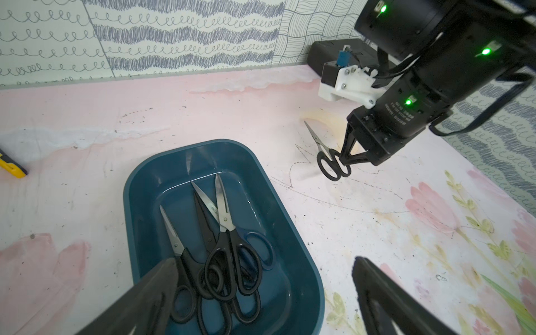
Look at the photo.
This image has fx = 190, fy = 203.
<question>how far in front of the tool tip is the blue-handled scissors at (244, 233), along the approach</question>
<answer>13.4 centimetres</answer>
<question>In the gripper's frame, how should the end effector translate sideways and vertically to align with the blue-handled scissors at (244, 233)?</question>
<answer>2.9 centimetres left, then 11.5 centimetres down</answer>
